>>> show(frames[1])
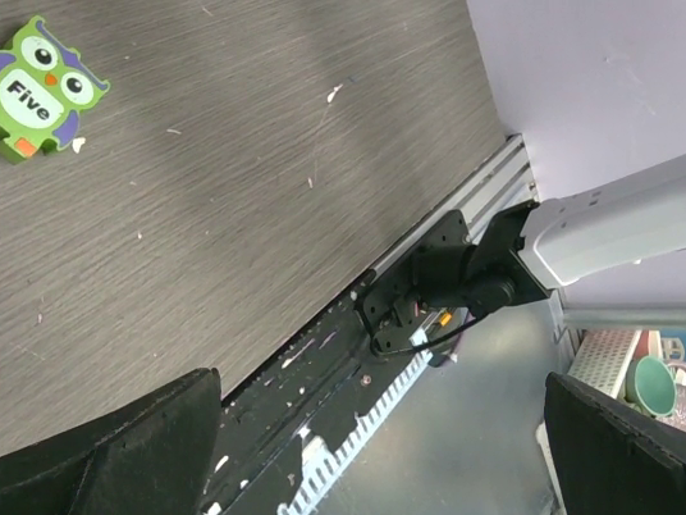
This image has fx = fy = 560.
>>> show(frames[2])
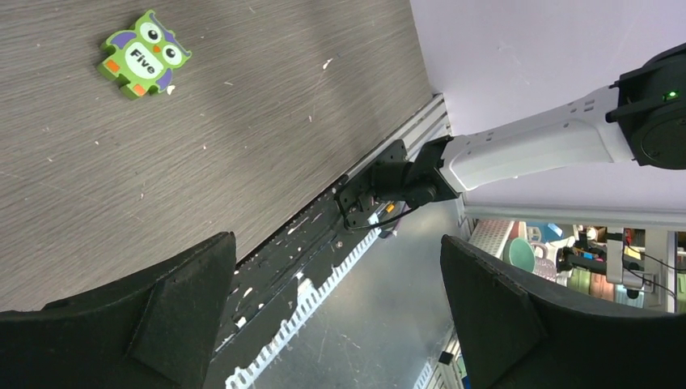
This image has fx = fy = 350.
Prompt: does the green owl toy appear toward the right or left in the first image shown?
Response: left

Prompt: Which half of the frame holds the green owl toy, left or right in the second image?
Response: left

